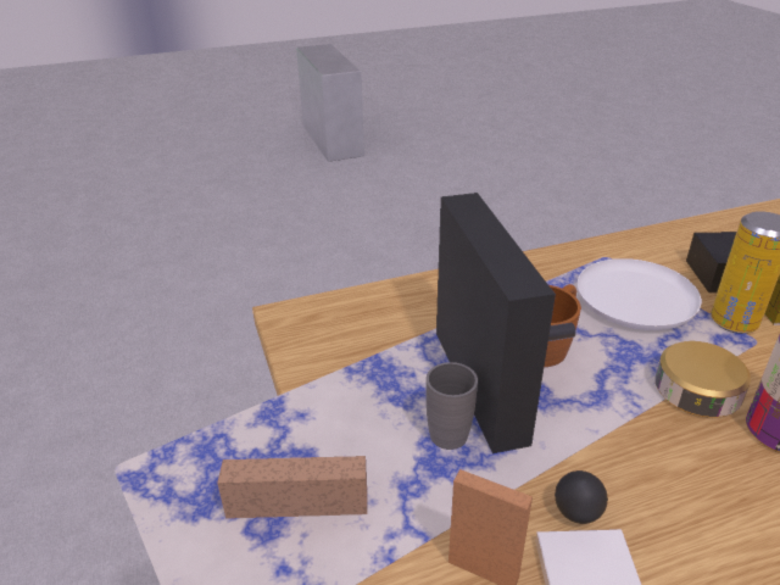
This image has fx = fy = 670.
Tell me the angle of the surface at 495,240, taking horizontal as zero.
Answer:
0 deg
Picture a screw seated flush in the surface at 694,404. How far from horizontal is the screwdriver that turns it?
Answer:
0 deg
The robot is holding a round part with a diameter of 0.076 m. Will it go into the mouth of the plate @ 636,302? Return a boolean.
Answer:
true
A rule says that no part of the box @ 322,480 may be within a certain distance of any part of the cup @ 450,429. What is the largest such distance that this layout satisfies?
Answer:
0.078 m
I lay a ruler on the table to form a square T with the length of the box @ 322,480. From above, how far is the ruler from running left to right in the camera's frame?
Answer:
89 deg
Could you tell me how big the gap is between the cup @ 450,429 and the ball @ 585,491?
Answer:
0.094 m
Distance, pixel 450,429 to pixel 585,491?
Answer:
0.129 m
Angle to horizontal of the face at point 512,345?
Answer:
90 deg
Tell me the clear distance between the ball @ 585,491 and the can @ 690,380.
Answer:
0.154 m
